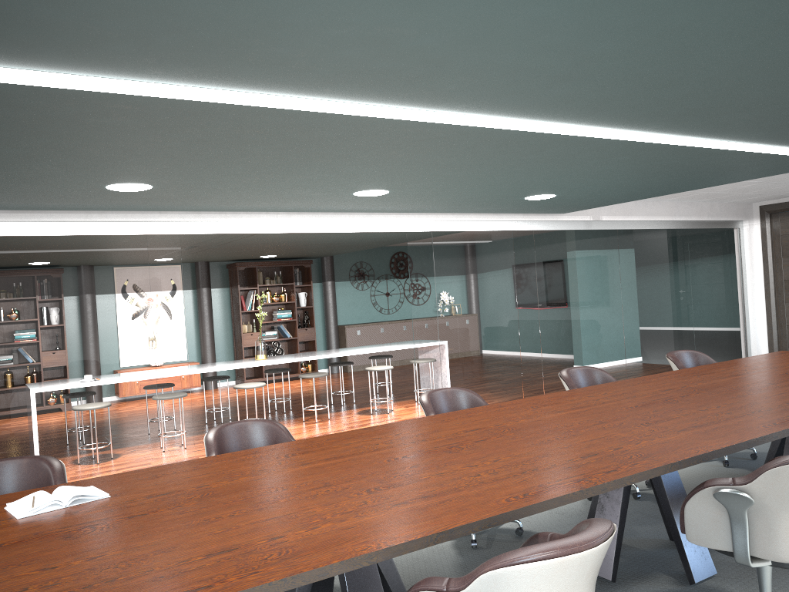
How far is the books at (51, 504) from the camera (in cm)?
229.1
